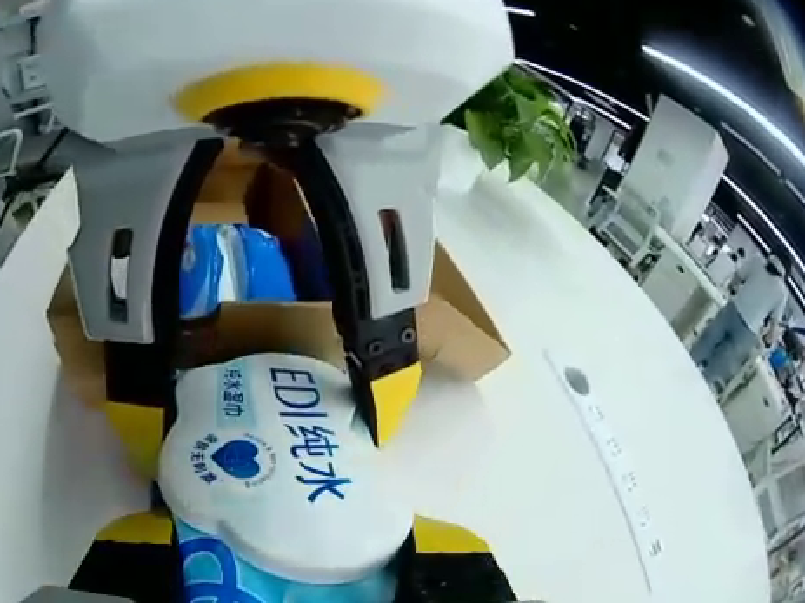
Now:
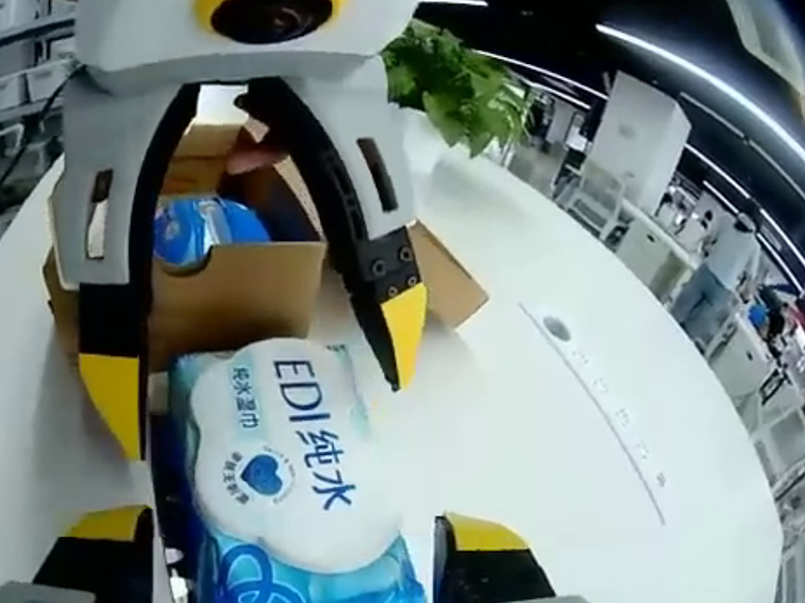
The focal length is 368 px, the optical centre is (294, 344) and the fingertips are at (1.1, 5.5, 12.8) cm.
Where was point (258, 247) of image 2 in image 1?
[267, 305]
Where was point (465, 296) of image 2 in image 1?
[486, 353]
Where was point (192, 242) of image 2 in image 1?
[207, 280]
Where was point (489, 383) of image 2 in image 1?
[499, 441]
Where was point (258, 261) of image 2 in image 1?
[266, 316]
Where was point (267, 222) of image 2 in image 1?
[289, 254]
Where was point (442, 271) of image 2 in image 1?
[462, 334]
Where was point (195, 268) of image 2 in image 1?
[206, 319]
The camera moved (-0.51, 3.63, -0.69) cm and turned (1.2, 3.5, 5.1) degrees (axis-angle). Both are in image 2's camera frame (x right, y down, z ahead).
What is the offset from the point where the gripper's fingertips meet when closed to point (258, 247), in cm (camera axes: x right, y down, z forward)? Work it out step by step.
Same point in image 1: (267, 305)
Lens distortion: small
With the camera's turn undone = (267, 305) rotated by (-1.2, -3.5, -5.1) degrees = (241, 316)
Shift in y = 316 - 247 = 69 px
Pixels from centre = 316 - 344 = -28 px
Depth = (focal length · move down - pixels from centre · move ahead) / shift = (368 · 3.63 - (-28) · (-0.69)) / 69 = (1335.84 - 19.32) / 69 = 1316.52 / 69 = 19.1 cm
Right of the camera ≈ -1.9 cm
Down from the camera ≈ -5.2 cm
Offset = (right, down, depth) - fingertips = (-1.9, -5.2, 19.1) - (1.1, 5.5, 12.8) = (-3.0, -10.7, 6.3) cm
Between the fingers? no
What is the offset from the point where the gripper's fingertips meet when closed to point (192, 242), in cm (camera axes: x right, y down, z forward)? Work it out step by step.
Same point in image 1: (207, 280)
Lens distortion: too large to triangulate
Depth by eye ≈ 22.8 cm
Right of the camera ≈ -6.7 cm
Down from the camera ≈ -6.7 cm
Offset = (right, down, depth) - fingertips = (-6.7, -6.7, 22.8) - (1.1, 5.5, 12.8) = (-7.8, -12.2, 10.0) cm
Between the fingers? no
